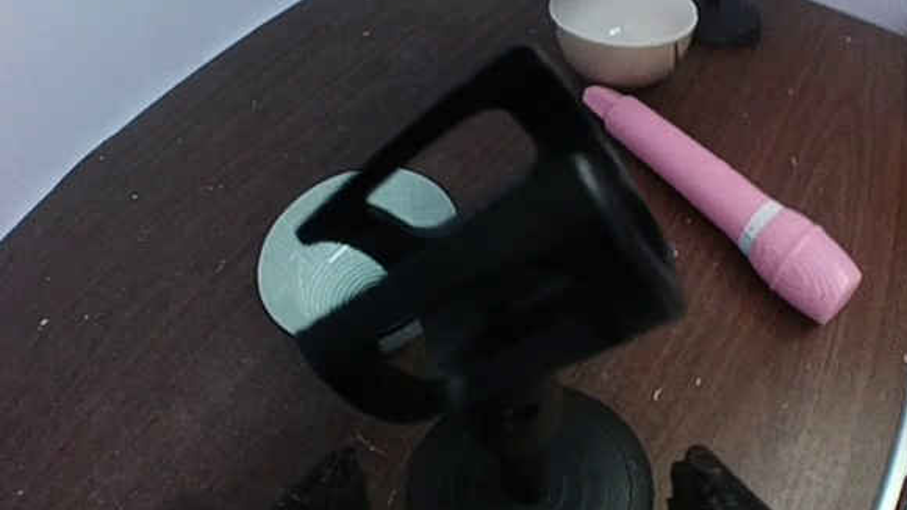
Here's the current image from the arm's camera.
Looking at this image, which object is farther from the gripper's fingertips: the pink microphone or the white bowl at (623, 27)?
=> the white bowl
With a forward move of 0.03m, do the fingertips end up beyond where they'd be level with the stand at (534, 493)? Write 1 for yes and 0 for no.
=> 0
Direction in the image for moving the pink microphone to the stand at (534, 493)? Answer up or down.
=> down
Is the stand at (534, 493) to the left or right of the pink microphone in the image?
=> left
